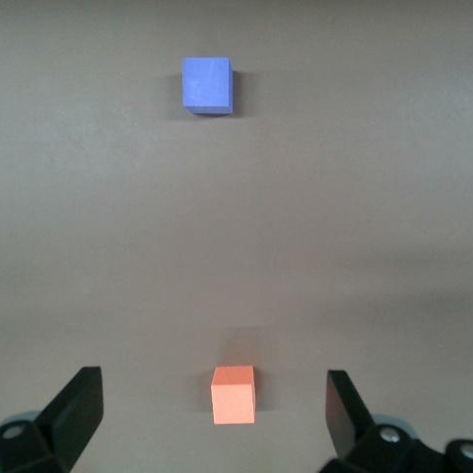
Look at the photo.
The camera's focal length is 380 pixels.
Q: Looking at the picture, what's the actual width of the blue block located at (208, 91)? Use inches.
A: about 2.4 in
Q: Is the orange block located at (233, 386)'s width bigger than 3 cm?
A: yes
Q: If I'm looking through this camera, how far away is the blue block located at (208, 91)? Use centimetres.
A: about 48.8 cm
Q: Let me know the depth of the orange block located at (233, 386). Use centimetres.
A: about 56.1 cm
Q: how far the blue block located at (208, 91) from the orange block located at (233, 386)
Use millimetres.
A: about 415 mm
